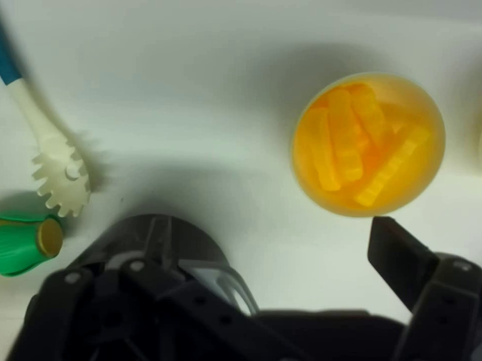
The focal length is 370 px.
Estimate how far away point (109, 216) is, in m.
0.269
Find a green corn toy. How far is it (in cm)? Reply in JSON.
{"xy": [5, 246], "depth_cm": 24.0}
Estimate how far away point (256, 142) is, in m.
0.241
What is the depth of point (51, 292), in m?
0.102
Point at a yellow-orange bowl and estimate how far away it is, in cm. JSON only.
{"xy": [418, 107], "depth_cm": 19.2}
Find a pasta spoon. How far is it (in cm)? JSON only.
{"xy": [63, 172], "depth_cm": 24.9}
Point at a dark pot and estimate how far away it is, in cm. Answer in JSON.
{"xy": [196, 237], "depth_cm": 24.6}
